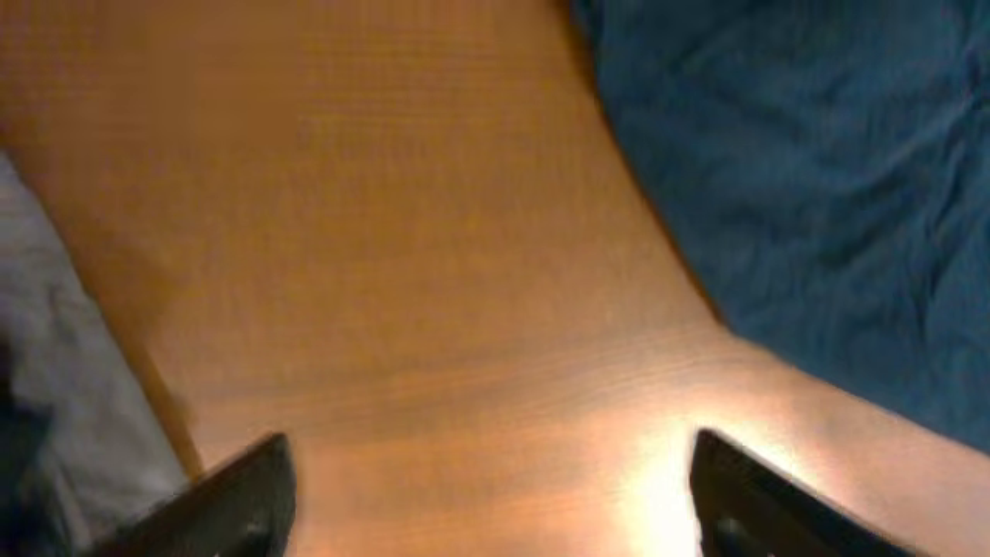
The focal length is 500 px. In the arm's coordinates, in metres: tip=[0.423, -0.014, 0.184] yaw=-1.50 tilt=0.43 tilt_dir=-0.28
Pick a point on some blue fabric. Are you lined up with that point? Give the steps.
Blue fabric: pixel (795, 107)
Going straight down, the gripper lands at: (443, 318)
Offset right in the picture ≈ 0.213 m
Offset up in the picture ≈ 0.128 m
Picture right, in the arm's axes = (cos(yaw), sin(yaw)) = (cos(-1.50), sin(-1.50)) = (0.071, -0.997)
Picture up, in the arm's axes = (-sin(yaw), cos(yaw)) = (0.997, 0.071)
Move = offset right × picture right + offset up × picture up = 0.213 × (0.071, -0.997) + 0.128 × (0.997, 0.071) = (0.143, -0.203) m
Target = tip + move = (0.423, -0.014) + (0.143, -0.203) = (0.566, -0.217) m
Length of the move = √(0.143² + (-0.203)²) = 0.248 m
Lined up (within 0.02 m)? 0.248 ≥ 0.02, so no
